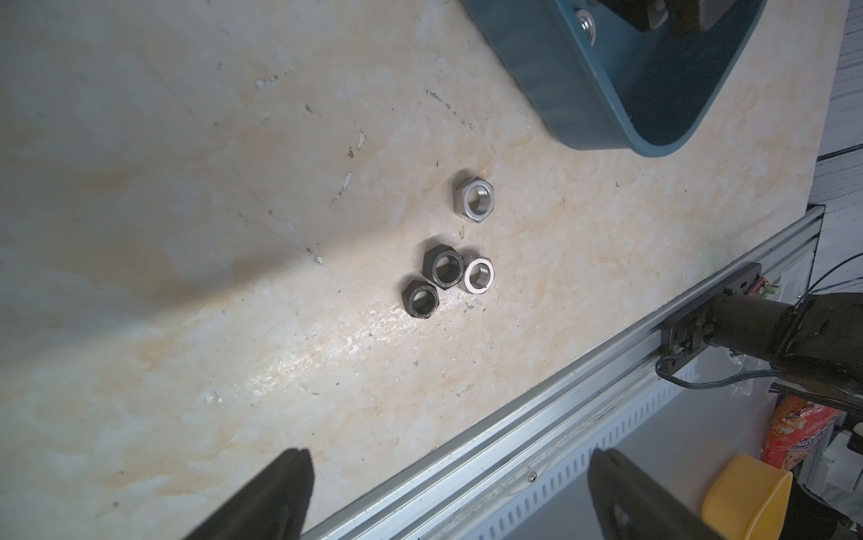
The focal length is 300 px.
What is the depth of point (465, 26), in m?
0.171
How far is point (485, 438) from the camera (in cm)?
25.7
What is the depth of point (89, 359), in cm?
13.4
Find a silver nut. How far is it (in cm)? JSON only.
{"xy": [473, 195], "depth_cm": 19.8}
